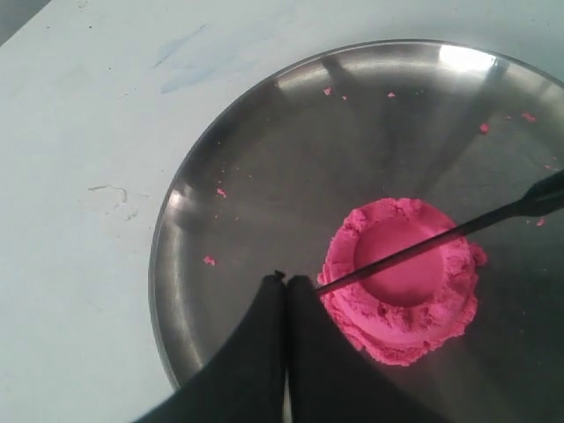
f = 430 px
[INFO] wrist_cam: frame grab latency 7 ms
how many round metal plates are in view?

Just one

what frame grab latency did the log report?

7 ms

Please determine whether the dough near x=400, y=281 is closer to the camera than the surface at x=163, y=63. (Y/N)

Y.

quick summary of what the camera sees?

A dark thin tool reaches across a round lump of pink, crumbly material on a shiny metal plate, with a dark gripper shape at the bottom edge and a whitish surface around it.

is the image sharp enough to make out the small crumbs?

Yes, crumbs are clearly visible

